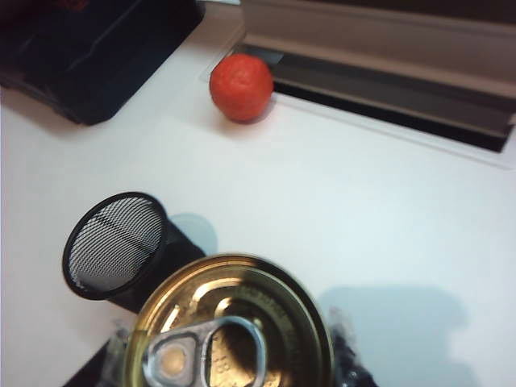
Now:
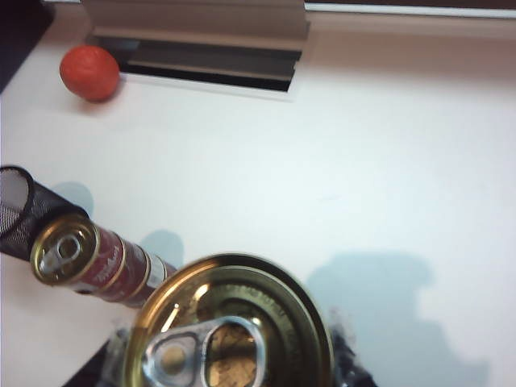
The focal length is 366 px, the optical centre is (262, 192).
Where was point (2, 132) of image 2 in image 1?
[130, 135]
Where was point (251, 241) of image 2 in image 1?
[432, 367]
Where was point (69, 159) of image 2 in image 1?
[197, 183]
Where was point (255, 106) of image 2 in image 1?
[449, 164]
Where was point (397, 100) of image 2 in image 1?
out of view
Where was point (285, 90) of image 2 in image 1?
[497, 151]
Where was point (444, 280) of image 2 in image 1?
out of view
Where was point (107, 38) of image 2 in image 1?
[258, 49]
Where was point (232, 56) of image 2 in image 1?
[417, 92]
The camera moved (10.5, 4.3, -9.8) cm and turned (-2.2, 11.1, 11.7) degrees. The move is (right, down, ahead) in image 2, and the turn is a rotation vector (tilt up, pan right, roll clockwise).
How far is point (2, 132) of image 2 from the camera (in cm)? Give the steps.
Match in image 1: (130, 135)
Lens distortion: small
Corrected for the turn = (130, 135) rotated by (2.2, -11.1, -11.7) degrees = (30, 153)
Parallax in x = 30 - 2 = 28 px
Pixels from centre = 30 - 262 = -232 px
Depth = (focal length × move right - pixels from centre × move ahead) / parallax = (366 × 10.5 - (-232) × (-9.8)) / 28 = (3843 - 2273.6) / 28 = 1569.4 / 28 = 56.1 cm
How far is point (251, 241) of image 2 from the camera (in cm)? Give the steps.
Match in image 1: (432, 367)
Lens distortion: small
Corrected for the turn = (432, 367) rotated by (2.2, -11.1, -11.7) degrees = (378, 310)
Parallax in x = 378 - 251 = 127 px
Pixels from centre = 378 - 262 = 116 px
Depth = (focal length × move right - pixels from centre × move ahead) / parallax = (366 × 10.5 - 116 × (-9.8)) / 127 = (3843 - (-1136.8)) / 127 = 4979.8 / 127 = 39.2 cm
